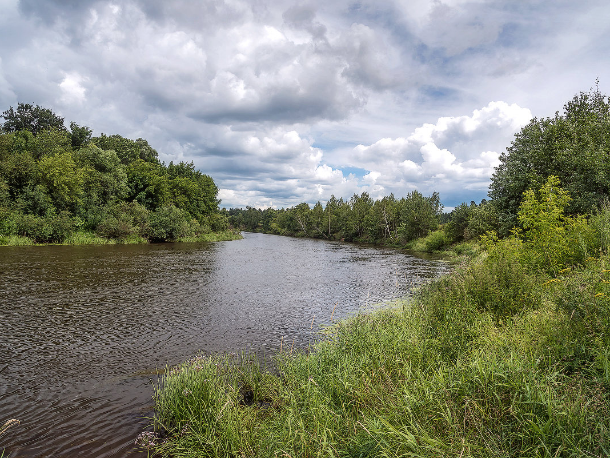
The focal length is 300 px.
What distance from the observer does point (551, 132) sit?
2372cm

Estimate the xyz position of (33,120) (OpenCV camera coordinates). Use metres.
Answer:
(-51.01, -20.29, 54.49)

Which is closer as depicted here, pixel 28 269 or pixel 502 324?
pixel 502 324

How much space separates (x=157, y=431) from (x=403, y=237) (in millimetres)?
58461

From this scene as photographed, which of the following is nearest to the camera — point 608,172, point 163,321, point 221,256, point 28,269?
point 163,321

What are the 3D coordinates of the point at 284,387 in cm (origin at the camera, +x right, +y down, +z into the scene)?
(-35, 264, 498)

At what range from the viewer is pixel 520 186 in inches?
1000

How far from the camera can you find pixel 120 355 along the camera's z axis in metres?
7.06

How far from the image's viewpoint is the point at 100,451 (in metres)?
4.05

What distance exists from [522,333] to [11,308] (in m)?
14.4

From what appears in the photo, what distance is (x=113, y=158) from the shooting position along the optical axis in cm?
4471

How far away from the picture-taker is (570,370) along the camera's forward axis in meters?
3.99

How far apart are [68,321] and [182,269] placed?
1133 cm

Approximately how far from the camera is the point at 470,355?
15.6ft

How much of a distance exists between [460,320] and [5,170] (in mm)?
41309

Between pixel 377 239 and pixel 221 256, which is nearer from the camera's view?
pixel 221 256

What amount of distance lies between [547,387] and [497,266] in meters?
5.49

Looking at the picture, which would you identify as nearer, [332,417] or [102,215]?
[332,417]

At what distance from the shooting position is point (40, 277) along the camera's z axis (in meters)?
14.3

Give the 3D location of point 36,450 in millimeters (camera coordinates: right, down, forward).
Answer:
(-3708, 3047, 4000)

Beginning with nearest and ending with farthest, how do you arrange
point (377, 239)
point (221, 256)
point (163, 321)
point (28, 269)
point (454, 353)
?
point (454, 353), point (163, 321), point (28, 269), point (221, 256), point (377, 239)

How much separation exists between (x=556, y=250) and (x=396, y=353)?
8002 millimetres

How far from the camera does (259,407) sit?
4914mm
